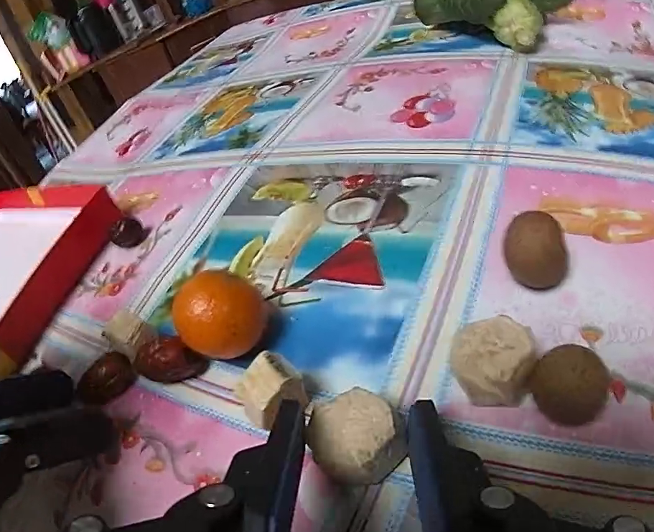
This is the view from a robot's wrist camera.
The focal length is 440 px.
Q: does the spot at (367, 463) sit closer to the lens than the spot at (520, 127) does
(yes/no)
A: Yes.
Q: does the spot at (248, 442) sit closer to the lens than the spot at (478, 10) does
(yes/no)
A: Yes.
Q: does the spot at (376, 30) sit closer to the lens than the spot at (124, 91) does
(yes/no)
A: Yes.
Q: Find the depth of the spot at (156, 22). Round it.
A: Approximately 143 centimeters.
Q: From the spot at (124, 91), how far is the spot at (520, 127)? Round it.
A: Approximately 173 centimeters.
